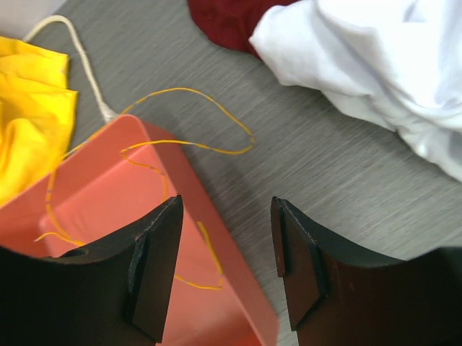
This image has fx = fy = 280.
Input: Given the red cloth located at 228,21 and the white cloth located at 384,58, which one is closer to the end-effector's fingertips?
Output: the white cloth
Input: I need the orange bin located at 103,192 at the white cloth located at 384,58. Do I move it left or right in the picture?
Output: right
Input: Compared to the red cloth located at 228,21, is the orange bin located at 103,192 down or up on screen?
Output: down
